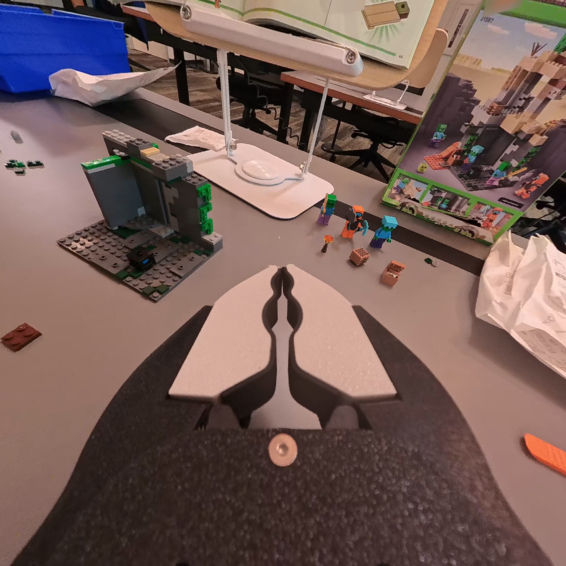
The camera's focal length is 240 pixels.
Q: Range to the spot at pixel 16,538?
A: roughly 11.5 centimetres
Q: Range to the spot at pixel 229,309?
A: roughly 9.4 centimetres
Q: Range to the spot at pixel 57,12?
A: roughly 54.4 centimetres
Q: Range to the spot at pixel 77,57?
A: roughly 48.0 centimetres
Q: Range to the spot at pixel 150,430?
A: roughly 5.6 centimetres
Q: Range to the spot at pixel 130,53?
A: roughly 393.5 centimetres
